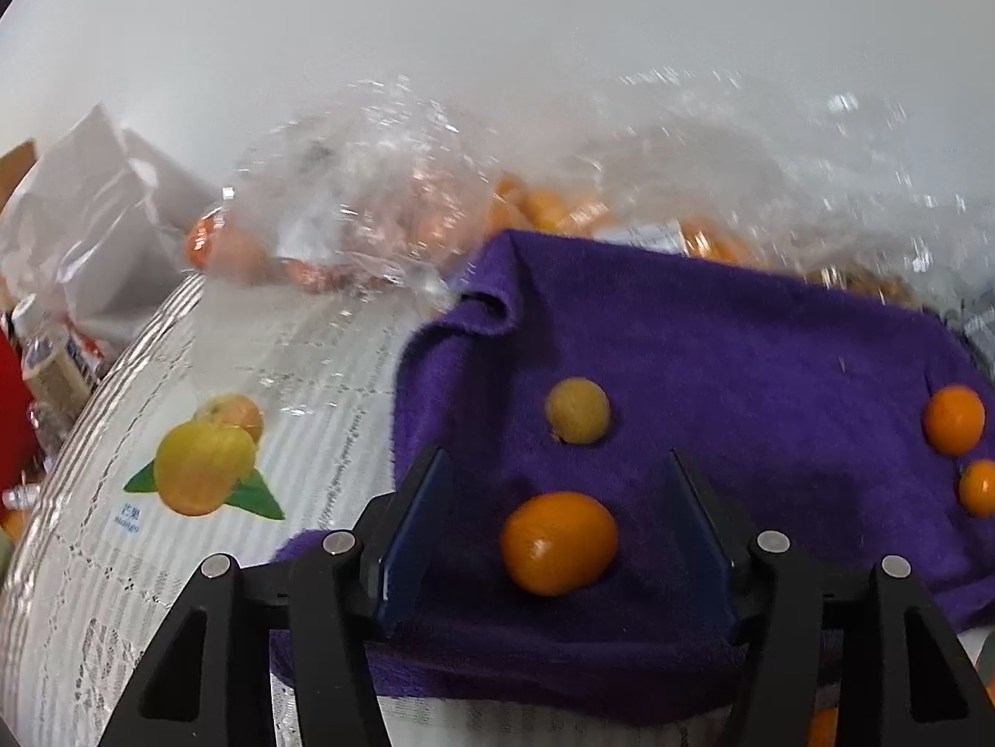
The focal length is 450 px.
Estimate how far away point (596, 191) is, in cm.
25.5
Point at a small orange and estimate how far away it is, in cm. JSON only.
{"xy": [560, 543], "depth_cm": 11.6}
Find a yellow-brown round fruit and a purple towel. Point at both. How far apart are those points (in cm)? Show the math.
Yellow-brown round fruit: pixel (579, 409), depth ≈ 16.7 cm
Purple towel: pixel (744, 361), depth ≈ 22.9 cm
Gap in the image plane ≈ 9.6 cm
Depth gap = 22.9 - 16.7 = 6.2 cm
Total distance = √(gap in the image plane² + depth gap²) = √(9.6² + 6.2²) = 11.4 cm
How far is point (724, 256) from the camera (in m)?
0.26
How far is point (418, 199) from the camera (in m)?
0.23
